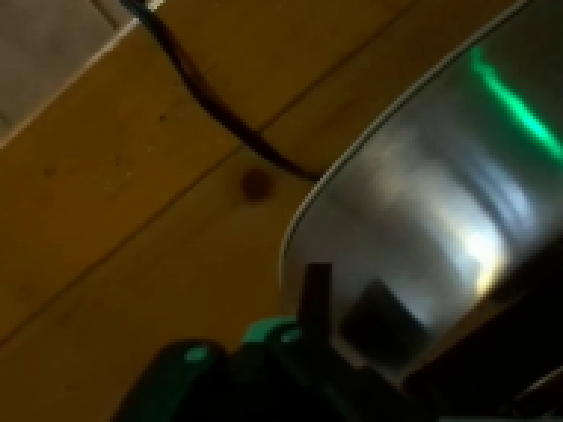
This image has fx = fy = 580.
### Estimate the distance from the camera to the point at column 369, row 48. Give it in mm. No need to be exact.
294 mm

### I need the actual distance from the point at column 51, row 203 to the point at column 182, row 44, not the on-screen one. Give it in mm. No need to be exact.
117 mm

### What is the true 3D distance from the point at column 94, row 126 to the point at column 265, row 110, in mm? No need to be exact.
92 mm

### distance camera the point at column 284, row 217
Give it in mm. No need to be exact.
327 mm

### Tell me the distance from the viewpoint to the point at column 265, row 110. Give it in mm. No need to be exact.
311 mm

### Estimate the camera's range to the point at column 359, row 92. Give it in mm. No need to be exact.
301 mm

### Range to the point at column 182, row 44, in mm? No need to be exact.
307 mm

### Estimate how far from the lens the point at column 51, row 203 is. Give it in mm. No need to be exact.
340 mm

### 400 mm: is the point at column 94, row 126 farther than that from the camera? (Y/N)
N

